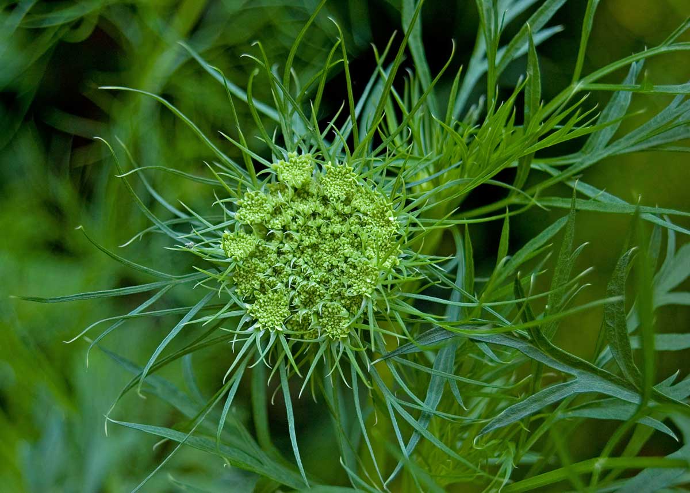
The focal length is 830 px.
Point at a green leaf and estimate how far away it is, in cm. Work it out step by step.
Location: (620, 320)
Edge pixels: (620, 257), (628, 381)
Apparent size = sqrt((628 - 620)^2 + (381 - 257)^2) = 124 px
True size ≈ 3.1 cm
Distance from the camera = focal length * true size / apparent size = 830 * 3.1 / 124 = 20.8 cm
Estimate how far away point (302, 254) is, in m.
0.219
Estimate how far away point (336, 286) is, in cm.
21.7
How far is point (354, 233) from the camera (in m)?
0.221
